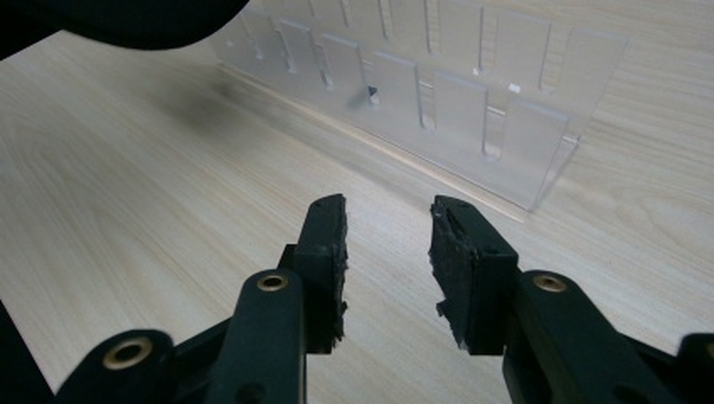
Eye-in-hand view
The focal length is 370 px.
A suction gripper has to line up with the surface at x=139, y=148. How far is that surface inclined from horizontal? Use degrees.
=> approximately 0 deg
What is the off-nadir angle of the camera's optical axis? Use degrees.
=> approximately 37 deg
